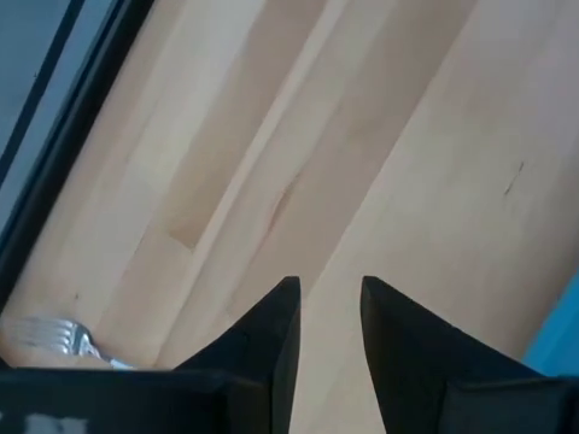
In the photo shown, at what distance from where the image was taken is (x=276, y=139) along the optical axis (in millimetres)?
285

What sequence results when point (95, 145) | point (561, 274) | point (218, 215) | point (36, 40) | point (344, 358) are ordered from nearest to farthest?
point (561, 274) < point (344, 358) < point (218, 215) < point (95, 145) < point (36, 40)

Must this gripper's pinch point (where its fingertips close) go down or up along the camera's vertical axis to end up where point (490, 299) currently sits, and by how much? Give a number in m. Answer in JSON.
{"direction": "down", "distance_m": 0.030}

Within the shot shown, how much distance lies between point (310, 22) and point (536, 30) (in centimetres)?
14.5

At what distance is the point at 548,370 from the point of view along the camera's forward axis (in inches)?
8.36

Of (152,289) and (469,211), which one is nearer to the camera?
(469,211)

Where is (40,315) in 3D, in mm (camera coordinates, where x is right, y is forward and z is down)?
(-222, 344, 87)

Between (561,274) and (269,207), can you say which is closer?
(561,274)

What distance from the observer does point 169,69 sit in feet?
1.044

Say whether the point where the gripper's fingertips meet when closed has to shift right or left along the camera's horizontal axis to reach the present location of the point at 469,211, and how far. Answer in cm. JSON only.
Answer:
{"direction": "right", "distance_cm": 10.1}

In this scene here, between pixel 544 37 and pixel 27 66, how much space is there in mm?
1796

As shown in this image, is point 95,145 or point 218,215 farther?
point 95,145

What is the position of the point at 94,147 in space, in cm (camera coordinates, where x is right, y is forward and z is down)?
(-16.9, 33.7, -6.0)

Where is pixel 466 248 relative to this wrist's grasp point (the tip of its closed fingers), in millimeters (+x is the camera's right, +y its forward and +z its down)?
(99, 131, 0)

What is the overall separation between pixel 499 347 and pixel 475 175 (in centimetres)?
10.5

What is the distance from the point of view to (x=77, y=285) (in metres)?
0.333

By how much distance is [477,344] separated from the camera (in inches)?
2.58

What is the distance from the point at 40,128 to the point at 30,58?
29.2 cm

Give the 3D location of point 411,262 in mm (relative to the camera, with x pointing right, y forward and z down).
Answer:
(78, 250, 29)

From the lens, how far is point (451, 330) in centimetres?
7.1

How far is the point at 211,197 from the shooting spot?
299 millimetres

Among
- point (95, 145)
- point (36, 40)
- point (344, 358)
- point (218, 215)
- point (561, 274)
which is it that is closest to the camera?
point (561, 274)

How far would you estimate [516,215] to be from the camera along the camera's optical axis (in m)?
0.233

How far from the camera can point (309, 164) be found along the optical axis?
276mm

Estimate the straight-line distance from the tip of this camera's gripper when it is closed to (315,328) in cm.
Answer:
16.7

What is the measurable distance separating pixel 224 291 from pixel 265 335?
22.9cm

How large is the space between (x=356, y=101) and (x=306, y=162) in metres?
0.053
